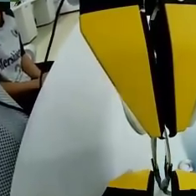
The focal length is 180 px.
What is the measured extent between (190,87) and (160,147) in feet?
0.429

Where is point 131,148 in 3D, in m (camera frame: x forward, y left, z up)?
(0.176, -0.032, -0.052)

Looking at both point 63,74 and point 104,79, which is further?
point 63,74

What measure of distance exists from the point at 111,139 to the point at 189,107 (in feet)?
0.476

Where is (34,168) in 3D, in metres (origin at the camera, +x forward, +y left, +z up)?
(0.186, 0.080, -0.078)

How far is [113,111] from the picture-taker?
0.224 m

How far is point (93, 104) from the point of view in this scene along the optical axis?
244 millimetres

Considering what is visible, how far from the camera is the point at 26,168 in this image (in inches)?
7.41

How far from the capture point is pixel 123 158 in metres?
0.171

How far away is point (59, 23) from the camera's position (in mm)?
3662

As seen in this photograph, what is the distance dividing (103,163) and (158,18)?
149mm

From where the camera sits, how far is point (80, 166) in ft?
0.576

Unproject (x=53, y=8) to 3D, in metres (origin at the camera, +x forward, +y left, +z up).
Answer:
(3.900, 1.242, 2.075)

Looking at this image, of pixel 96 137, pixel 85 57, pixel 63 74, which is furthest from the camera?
pixel 85 57

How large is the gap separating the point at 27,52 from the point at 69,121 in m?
0.866

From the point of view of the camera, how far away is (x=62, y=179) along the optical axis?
168 mm

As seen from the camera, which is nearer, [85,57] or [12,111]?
[12,111]

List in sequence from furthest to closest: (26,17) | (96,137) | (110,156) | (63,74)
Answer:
(26,17)
(63,74)
(96,137)
(110,156)

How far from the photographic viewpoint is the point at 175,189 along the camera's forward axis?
73 millimetres

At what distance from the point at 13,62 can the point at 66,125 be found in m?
0.633

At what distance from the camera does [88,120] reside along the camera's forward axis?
223 mm

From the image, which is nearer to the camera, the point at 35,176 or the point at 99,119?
the point at 35,176

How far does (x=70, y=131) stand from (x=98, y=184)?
7.9 centimetres
